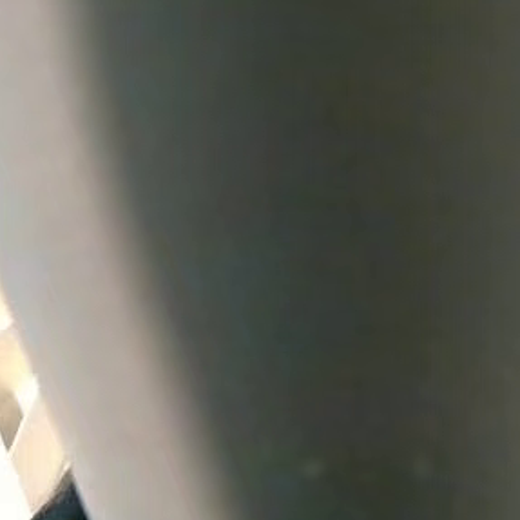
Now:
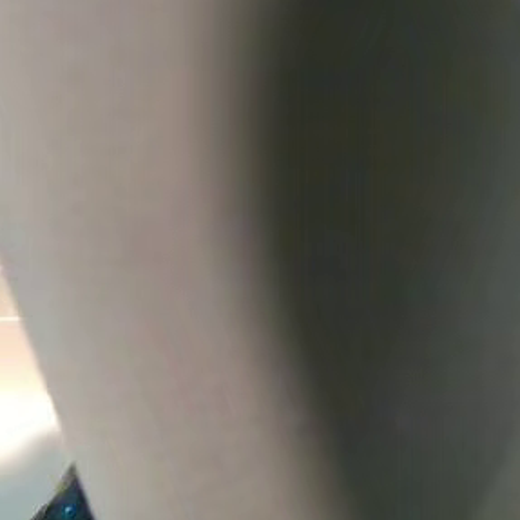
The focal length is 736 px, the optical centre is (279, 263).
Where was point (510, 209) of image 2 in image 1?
out of view
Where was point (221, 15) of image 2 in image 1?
out of view
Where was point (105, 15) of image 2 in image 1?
out of view
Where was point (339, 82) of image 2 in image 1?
out of view
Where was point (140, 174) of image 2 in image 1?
out of view
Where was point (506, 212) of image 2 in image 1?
out of view
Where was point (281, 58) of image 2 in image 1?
out of view
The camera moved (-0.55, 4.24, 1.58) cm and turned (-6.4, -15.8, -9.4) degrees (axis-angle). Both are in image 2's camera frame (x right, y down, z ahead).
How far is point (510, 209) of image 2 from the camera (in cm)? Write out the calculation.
Match in image 1: out of view, so can't triangulate
Depth: about 4.5 cm
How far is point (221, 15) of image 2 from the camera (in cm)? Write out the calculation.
Match in image 1: out of view, so can't triangulate
Depth: about 4.0 cm
